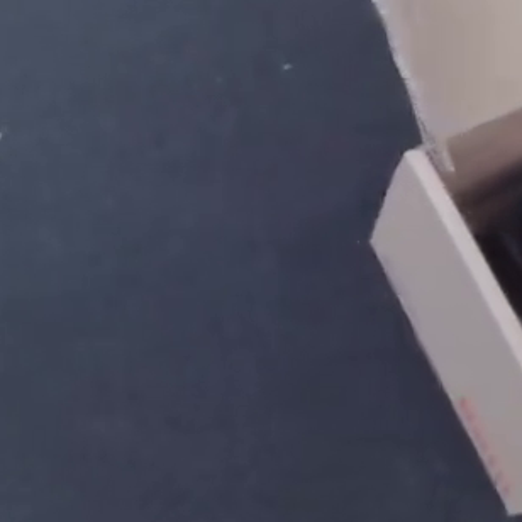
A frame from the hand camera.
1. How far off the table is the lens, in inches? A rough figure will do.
It's 14 in up.
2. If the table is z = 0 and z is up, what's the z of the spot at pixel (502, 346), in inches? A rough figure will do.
Its height is 3 in.
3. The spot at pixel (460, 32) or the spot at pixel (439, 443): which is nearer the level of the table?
It's the spot at pixel (439, 443).
